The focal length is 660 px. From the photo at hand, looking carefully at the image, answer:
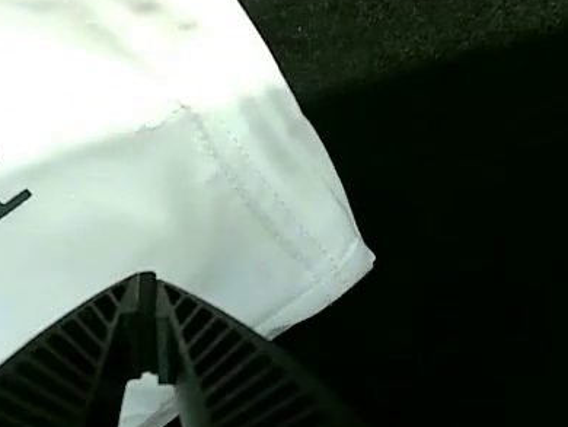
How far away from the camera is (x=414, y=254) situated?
0.630 feet

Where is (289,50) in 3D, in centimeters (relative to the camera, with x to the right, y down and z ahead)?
(0.1, -4.2, 17.1)

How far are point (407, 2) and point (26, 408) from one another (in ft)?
0.436

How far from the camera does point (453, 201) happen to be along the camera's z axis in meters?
0.189

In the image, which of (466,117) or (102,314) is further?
(466,117)

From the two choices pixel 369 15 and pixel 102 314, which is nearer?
pixel 102 314

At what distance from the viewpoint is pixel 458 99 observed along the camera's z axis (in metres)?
0.181

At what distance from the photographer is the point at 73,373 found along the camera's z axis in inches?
3.86

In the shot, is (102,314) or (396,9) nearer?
(102,314)

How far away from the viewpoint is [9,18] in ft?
0.508

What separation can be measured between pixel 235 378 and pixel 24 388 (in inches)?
1.23

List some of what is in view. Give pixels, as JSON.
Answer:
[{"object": "white shirt", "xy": [53, 111]}]

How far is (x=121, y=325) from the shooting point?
0.114 meters

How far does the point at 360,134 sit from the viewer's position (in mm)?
180

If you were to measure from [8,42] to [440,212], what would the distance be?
122 millimetres

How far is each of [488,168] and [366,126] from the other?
0.118 feet

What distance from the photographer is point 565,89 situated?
0.602 feet

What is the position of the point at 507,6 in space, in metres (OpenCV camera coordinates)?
(0.056, -0.052, 0.175)
